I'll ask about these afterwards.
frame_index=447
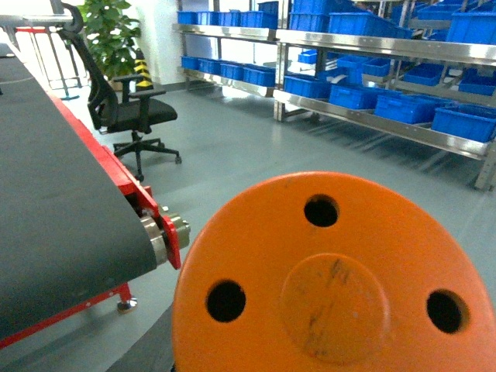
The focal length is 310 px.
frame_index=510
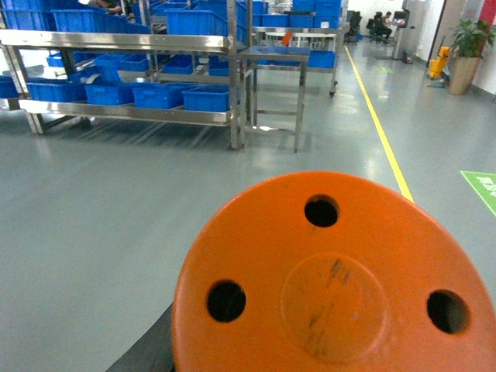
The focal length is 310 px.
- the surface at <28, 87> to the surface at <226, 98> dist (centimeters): 170.6
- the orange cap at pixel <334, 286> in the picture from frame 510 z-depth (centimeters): 7.1
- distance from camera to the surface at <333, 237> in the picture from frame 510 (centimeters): 7.7
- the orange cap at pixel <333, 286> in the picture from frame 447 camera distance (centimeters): 6.8
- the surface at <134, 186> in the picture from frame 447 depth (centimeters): 58.9
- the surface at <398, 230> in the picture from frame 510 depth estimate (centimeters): 7.6
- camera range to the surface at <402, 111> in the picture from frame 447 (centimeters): 233.7
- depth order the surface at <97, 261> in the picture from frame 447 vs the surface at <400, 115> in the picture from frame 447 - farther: surface at <400, 115> in the picture from frame 447
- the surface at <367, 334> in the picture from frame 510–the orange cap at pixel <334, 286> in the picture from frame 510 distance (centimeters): 1.2
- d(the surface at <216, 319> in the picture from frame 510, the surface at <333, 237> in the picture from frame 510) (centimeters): 3.4
